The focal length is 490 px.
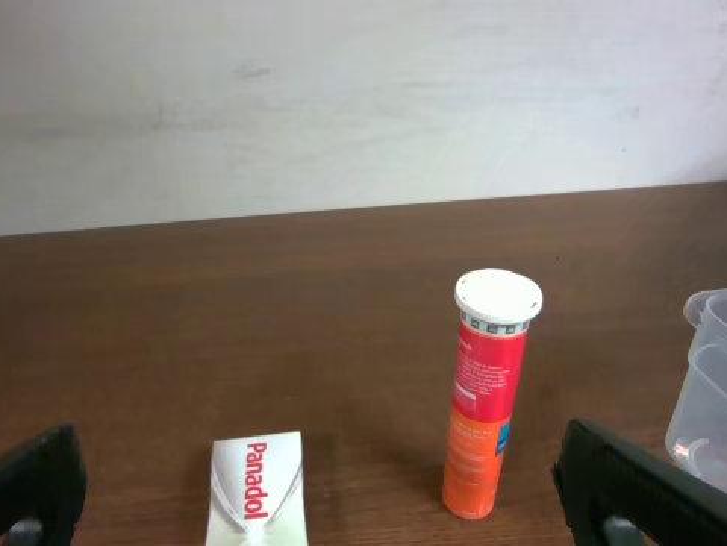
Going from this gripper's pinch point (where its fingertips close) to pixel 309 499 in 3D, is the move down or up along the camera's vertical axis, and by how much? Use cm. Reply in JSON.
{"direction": "down", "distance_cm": 9.3}

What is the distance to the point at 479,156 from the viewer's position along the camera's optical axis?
620 mm

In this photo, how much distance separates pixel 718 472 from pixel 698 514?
0.863 ft

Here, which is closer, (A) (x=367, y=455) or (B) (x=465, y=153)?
(A) (x=367, y=455)

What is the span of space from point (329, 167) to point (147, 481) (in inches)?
16.36

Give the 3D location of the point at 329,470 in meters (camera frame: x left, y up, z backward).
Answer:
(0.020, -0.117, -0.290)

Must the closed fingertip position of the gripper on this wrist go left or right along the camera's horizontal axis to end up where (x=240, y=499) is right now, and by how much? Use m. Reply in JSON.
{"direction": "left", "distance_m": 0.053}

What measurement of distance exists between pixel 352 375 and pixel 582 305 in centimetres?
21.5

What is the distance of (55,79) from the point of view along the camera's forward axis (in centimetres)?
50.8

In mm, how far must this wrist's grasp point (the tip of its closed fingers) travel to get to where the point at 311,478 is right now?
210

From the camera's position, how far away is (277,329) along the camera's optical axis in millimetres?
411

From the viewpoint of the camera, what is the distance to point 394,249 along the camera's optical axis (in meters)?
0.534

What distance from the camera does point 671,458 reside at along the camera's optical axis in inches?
11.76

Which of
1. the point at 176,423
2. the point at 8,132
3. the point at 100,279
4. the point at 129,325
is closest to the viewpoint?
the point at 176,423

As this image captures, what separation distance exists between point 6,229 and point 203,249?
0.893ft

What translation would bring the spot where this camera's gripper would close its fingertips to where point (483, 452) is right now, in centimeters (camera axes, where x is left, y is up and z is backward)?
(-6.5, -5.1, -14.2)

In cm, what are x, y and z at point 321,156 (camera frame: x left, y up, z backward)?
(5.1, 14.0, -59.2)

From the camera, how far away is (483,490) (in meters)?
0.252

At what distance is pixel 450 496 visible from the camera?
26.3 cm

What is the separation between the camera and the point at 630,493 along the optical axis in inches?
3.03

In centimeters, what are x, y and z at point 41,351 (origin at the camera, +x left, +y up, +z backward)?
(26.7, -6.5, -38.6)

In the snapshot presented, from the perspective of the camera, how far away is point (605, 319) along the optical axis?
1.376 ft

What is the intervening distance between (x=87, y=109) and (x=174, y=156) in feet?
0.347

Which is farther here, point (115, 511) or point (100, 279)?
point (100, 279)

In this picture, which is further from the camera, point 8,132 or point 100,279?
point 8,132

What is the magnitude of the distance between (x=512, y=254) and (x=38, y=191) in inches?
21.76

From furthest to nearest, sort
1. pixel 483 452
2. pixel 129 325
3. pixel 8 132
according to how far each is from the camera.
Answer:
pixel 8 132 > pixel 129 325 > pixel 483 452
